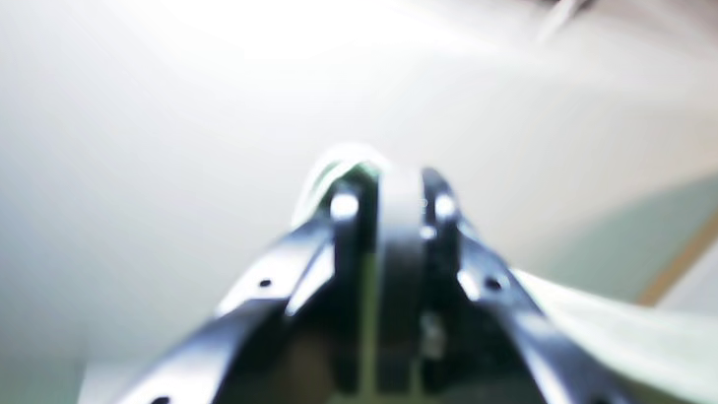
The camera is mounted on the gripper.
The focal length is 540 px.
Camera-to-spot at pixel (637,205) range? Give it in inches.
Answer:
22.5 in
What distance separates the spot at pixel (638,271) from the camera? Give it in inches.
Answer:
25.0 in
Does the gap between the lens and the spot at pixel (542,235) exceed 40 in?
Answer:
no
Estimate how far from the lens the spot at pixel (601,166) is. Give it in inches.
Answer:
21.0 in
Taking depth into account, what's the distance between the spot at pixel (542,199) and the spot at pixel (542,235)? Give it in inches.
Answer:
2.0 in
